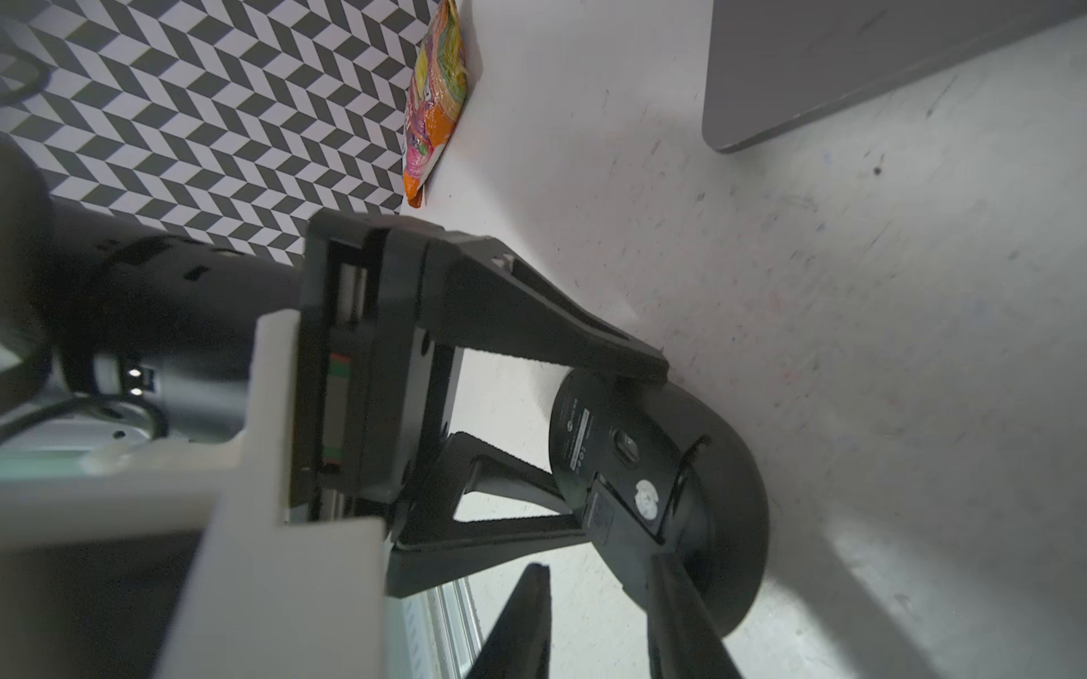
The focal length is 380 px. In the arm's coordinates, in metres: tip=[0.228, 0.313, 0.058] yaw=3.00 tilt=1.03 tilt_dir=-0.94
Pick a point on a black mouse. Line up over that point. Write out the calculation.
Black mouse: at (724, 471)
Spot straight below the gripper: (646, 546)
Error right in the image: about 0.023 m
Error up in the image: about 0.021 m
Image right, in the arm's axes = (cos(yaw), sin(yaw)) = (cos(3.00), sin(3.00)) = (-0.990, 0.141)
Image up, in the arm's axes = (-sin(yaw), cos(yaw)) = (-0.141, -0.990)
Move = error right * image right + error up * image up = 0.023 * (-0.990, 0.141) + 0.021 * (-0.141, -0.990) = (-0.026, -0.018) m
Goal = tip + move = (0.228, 0.313) + (-0.026, -0.018) = (0.202, 0.295) m
Length of the move = sqrt((-0.026)^2 + (-0.018)^2) = 0.032 m
Already lined up (within 0.02 m)? 0.032 >= 0.02, so no
